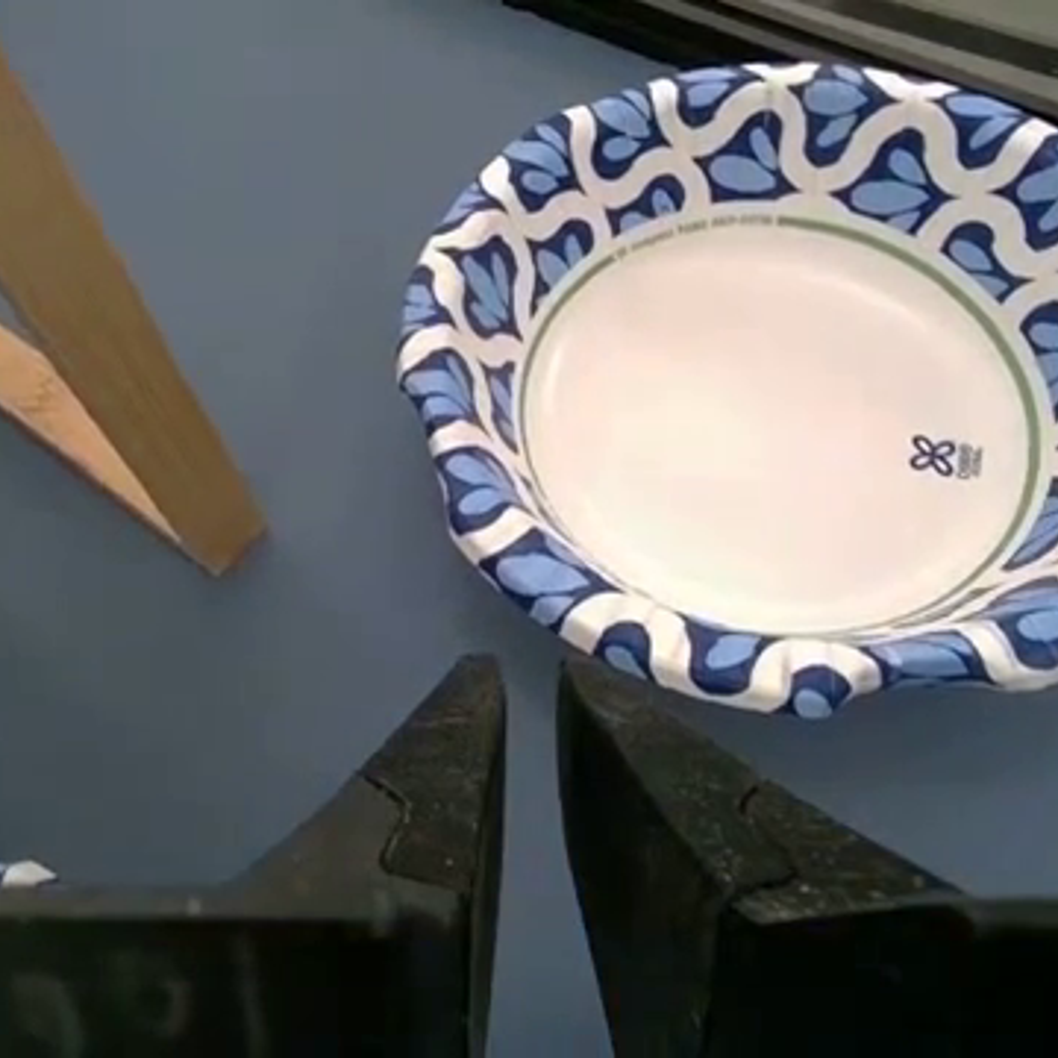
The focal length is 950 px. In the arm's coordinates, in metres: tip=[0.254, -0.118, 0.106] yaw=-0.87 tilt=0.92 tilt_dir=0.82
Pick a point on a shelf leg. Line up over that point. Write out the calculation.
Shelf leg: at (51, 324)
Spot straight below the gripper: (579, 893)
Error right in the picture: about -0.086 m
Error up in the picture: about 0.081 m
Picture right, in the arm's axes = (cos(yaw), sin(yaw)) = (cos(-0.87), sin(-0.87)) = (0.645, -0.764)
Picture up, in the arm's axes = (-sin(yaw), cos(yaw)) = (0.764, 0.645)
Move = error right * picture right + error up * picture up = -0.086 * (0.645, -0.764) + 0.081 * (0.764, 0.645) = (0.006, 0.118) m
New position = tip + move = (0.254, -0.118) + (0.006, 0.118) = (0.260, 0.000) m
Length of the move = sqrt(0.006^2 + 0.118^2) = 0.118 m
Already lined up (within 0.02 m)? 0.118 >= 0.02, so no
